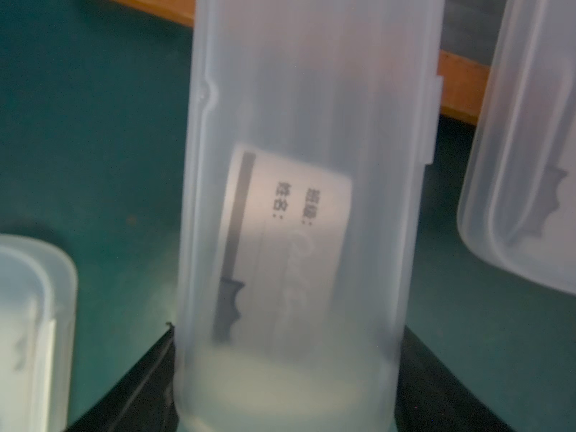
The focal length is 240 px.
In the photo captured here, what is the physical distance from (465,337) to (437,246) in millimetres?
50

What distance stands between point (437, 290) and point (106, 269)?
0.583 feet

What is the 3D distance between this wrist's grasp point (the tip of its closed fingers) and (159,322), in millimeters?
72

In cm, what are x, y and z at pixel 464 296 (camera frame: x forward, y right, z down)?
(13.7, 9.4, 4.0)

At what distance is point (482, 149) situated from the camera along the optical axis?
0.312ft

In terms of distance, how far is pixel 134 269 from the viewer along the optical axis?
12.5cm

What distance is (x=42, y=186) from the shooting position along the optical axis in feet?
0.390

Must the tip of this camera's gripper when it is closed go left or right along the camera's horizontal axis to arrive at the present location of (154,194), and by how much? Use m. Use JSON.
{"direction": "left", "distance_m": 0.065}

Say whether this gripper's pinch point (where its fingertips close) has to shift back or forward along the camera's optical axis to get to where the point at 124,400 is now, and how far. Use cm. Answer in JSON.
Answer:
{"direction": "back", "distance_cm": 3.1}

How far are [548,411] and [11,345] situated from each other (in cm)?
28.4

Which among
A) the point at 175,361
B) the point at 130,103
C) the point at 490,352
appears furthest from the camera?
the point at 490,352

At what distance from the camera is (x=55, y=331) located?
11.4 centimetres

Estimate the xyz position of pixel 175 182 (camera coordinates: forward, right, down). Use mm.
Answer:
(123, -59, -16)

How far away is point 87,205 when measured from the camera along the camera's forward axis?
121 millimetres

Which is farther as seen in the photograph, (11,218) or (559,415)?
(559,415)

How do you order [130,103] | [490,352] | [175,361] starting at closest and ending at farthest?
1. [175,361]
2. [130,103]
3. [490,352]

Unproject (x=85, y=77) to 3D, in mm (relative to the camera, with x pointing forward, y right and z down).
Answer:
(116, -104, -66)

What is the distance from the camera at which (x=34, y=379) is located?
0.379ft

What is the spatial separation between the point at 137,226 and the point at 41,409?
0.097 meters

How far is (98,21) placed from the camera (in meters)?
0.114

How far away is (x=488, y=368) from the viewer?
0.463 feet

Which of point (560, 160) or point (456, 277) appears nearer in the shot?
point (560, 160)

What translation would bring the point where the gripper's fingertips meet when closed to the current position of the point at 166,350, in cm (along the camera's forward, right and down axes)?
(-1.7, -3.6, -0.6)

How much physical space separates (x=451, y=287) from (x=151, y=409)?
0.476 ft

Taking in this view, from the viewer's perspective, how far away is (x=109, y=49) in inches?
4.55

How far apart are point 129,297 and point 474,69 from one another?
0.619ft
